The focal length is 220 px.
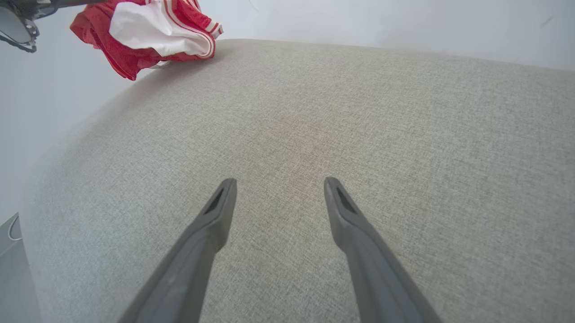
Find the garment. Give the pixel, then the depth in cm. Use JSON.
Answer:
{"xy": [152, 31], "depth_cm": 29.6}

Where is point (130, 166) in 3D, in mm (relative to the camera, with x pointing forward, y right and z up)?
(223, -161, -6)

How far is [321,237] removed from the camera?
0.130 metres

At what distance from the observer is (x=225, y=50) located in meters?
0.392

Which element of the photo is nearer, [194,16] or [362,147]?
[362,147]

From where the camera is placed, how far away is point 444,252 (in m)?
0.111

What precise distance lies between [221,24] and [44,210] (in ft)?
2.116

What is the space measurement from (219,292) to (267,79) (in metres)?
0.227

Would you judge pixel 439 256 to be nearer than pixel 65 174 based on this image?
Yes

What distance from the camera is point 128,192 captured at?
7.88 inches

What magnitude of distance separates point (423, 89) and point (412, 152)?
0.277 ft

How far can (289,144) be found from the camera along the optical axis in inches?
7.22

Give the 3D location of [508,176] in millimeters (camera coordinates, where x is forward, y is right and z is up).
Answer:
(128, 135, -9)

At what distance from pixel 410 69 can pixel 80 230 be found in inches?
14.23

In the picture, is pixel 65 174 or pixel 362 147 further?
pixel 65 174

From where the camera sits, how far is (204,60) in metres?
0.369

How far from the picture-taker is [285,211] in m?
0.146

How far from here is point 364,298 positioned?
6.5cm
